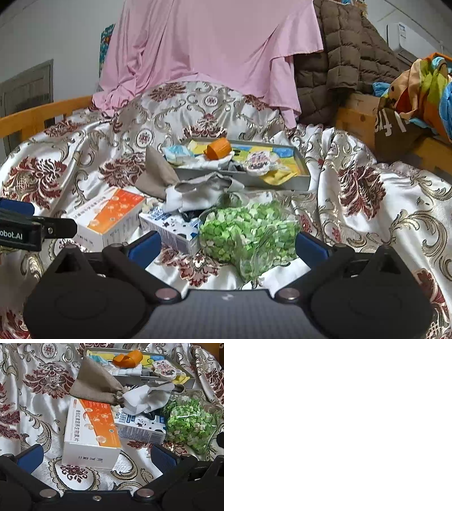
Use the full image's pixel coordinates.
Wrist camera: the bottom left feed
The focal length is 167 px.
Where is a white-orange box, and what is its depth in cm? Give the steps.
Pixel: (90, 432)
Edge pixels: (65, 430), (119, 438)
Size in the image = √((119 − 65)² + (438 − 430)²) = 55 px
True size ≈ 7.7 cm
Distance = focal length × true size ÷ size in the image = 167 × 7.7 ÷ 55 = 23.4 cm
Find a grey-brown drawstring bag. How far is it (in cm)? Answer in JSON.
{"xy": [95, 381], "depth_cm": 39.0}
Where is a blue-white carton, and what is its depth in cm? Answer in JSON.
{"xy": [141, 427], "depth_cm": 29.9}
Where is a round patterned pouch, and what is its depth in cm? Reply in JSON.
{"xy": [164, 368], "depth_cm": 45.2}
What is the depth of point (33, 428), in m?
0.270
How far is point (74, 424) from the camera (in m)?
0.243
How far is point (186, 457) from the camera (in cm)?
9.1
